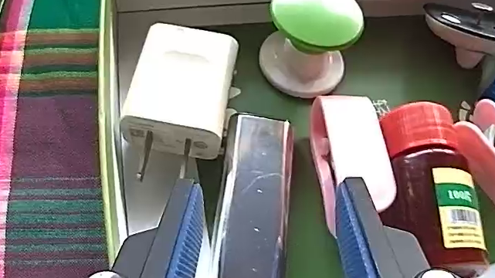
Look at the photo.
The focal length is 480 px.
- Cropping away the upper part of the picture bit by bit, which of the green-topped knob or the dark flat bar is the last to remain?
- the dark flat bar
- In a mirrored, selfie-style preview of this shot, which way from the white charger plug is the green-topped knob: right or left?
- left
- A tight bounding box around the white charger plug must grow to also include the green-topped knob. Which side edge has to be pushed outward, the left or right one?
- right
